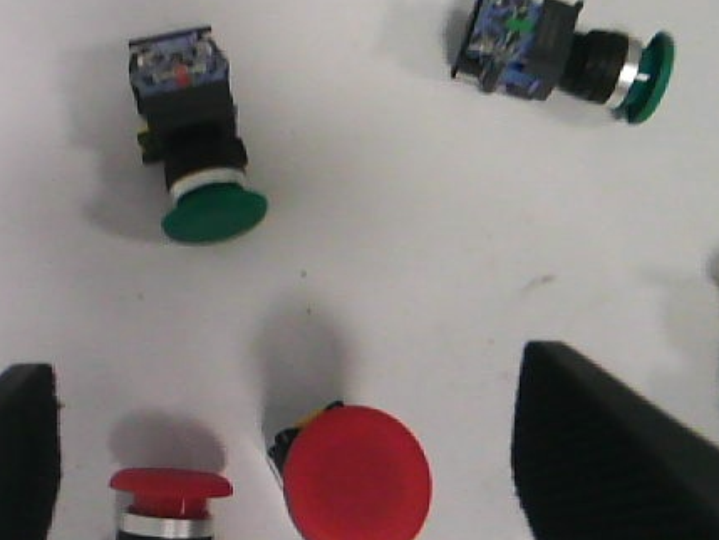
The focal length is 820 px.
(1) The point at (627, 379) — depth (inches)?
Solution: Maybe 12.3 inches.
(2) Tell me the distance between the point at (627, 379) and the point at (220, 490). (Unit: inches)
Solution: Around 6.0 inches, point to point.
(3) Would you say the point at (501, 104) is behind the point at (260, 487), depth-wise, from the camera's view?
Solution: yep
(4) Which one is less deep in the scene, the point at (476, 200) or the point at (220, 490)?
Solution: the point at (220, 490)
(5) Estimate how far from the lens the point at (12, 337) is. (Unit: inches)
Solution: It's 11.2 inches away.
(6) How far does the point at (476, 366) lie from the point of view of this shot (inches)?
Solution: I'd estimate 12.1 inches.
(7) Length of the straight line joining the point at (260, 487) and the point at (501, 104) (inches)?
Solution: Estimated: 6.9 inches.
